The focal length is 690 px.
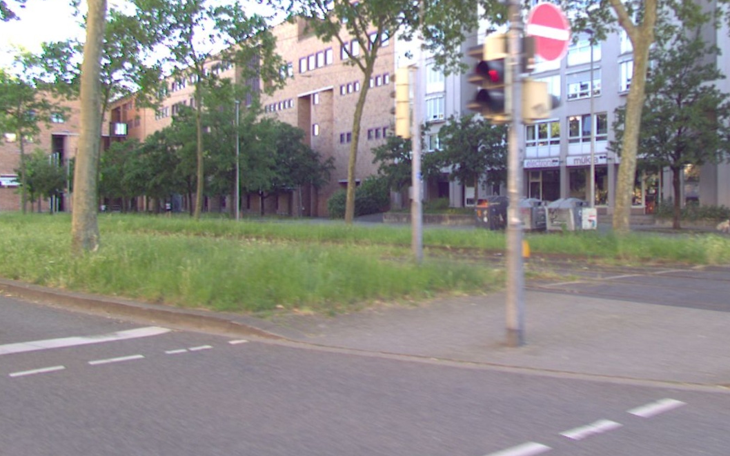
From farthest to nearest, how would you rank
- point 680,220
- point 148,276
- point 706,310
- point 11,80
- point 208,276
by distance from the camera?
point 11,80 > point 680,220 > point 148,276 > point 208,276 > point 706,310

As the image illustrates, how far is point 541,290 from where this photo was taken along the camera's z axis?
1039 cm

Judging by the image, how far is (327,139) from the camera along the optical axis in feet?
221

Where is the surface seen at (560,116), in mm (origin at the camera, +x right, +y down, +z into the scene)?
(12160, -6733, 41621)

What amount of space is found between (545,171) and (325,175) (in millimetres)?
21987

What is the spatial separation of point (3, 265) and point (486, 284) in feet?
30.8

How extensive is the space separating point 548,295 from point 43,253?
31.9ft

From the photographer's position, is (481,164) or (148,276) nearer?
(148,276)

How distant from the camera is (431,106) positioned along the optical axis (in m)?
52.0

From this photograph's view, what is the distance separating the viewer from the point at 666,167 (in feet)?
95.1

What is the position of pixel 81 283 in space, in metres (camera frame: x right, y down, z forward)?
(-4.37, 0.82, 11.14)

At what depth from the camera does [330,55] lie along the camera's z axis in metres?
67.8

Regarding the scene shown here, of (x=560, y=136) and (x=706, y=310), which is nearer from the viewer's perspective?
(x=706, y=310)

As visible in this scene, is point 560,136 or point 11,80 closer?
point 560,136

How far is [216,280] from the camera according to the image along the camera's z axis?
31.3 ft

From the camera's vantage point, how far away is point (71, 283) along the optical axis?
433 inches

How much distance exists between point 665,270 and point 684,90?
62.8 ft

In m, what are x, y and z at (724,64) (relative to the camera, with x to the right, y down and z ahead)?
(17.92, -7.90, 32.65)

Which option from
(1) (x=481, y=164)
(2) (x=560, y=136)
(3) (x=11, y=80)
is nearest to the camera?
(1) (x=481, y=164)

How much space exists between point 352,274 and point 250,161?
1803 inches

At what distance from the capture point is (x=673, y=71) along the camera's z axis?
28.6 m

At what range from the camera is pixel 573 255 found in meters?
16.0

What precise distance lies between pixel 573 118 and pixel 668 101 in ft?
41.6
